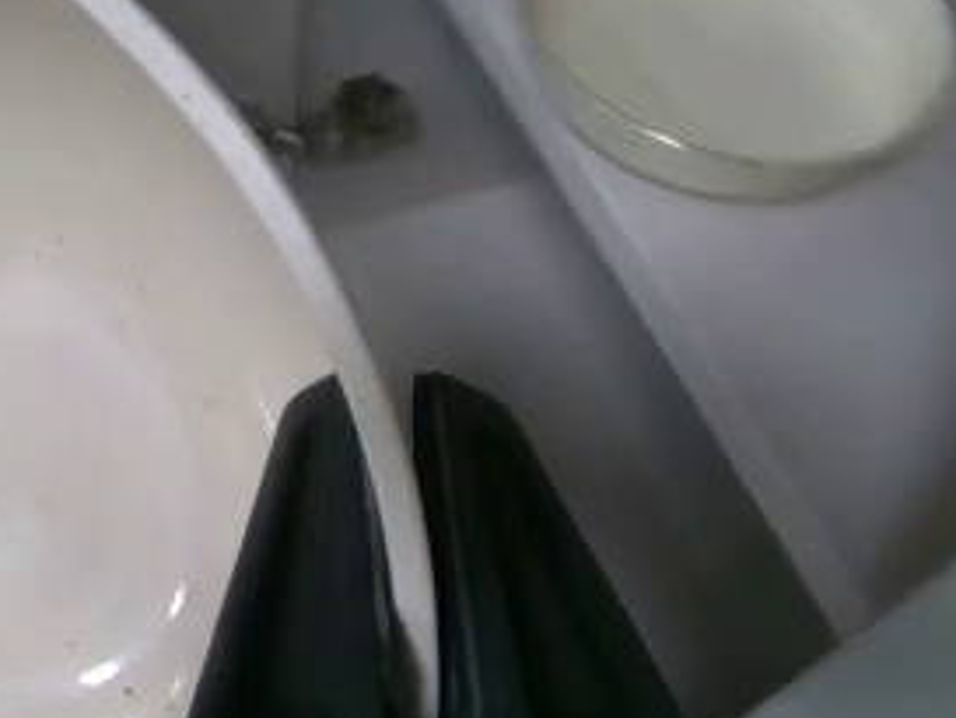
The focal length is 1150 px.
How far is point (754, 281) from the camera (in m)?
0.351
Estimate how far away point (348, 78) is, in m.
0.574
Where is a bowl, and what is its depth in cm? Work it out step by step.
Position in the image: (740, 22)
Opposite edges: (530, 33), (950, 33)
Apparent size = 950 - 530 = 420 px
True size: about 13.6 cm
Depth = focal length * true size / apparent size = 1150 * 13.6 / 420 = 37.2 cm
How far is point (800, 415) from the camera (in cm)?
33.1
